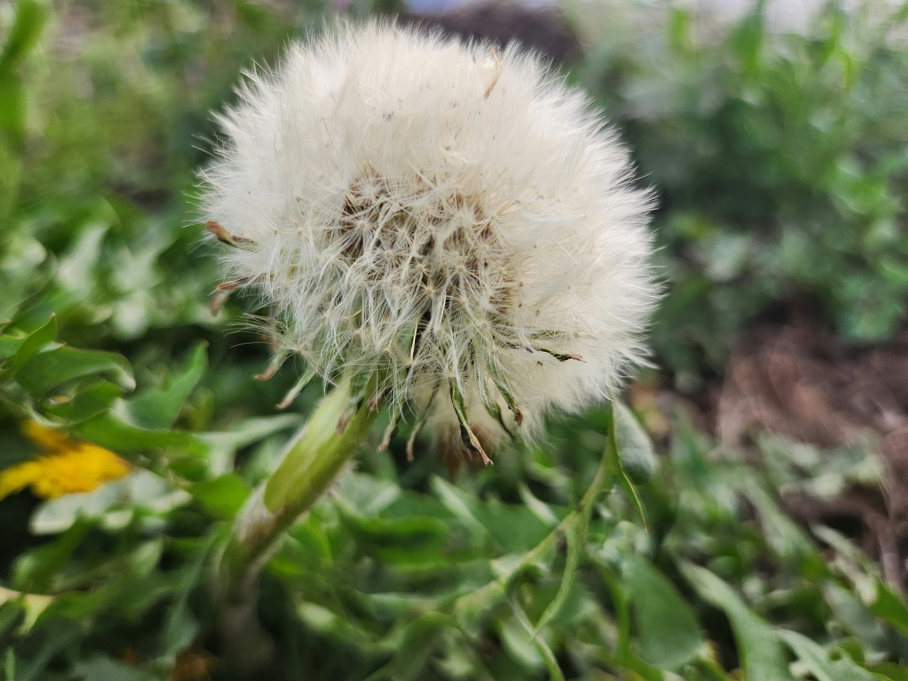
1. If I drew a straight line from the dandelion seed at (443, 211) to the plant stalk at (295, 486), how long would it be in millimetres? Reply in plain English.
Approximately 33 mm.
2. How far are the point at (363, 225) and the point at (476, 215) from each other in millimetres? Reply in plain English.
Around 12 mm.
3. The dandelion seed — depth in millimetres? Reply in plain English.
Approximately 70 mm.
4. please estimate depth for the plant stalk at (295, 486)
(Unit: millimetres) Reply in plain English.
Roughly 73 mm from the viewpoint.
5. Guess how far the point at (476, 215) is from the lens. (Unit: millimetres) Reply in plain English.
I'd say 70 mm.
